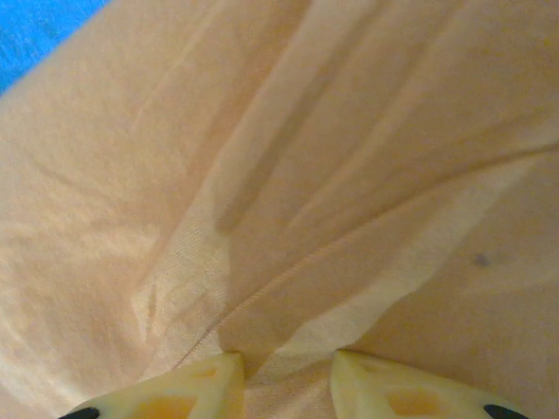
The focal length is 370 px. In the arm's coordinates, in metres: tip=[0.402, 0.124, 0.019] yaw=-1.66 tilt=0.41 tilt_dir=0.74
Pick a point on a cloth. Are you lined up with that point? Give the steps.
Cloth: pixel (280, 182)
Where the gripper would land: (291, 368)
Gap right in the image ≈ -0.002 m
Gap up in the image ≈ 0.047 m
Image right, in the arm's axes = (cos(yaw), sin(yaw)) = (cos(-1.66), sin(-1.66)) = (-0.089, -0.996)
Image up, in the arm's axes = (-sin(yaw), cos(yaw)) = (0.996, -0.089)
Move = gap right × image right + gap up × image up = -0.002 × (-0.089, -0.996) + 0.047 × (0.996, -0.089) = (0.047, -0.002) m
Goal = tip + move = (0.402, 0.124) + (0.047, -0.002) = (0.449, 0.122) m
Distance to move = √(0.047² + (-0.002)²) = 0.047 m
Lined up (within 0.02 m)? 0.047 ≥ 0.02, so no
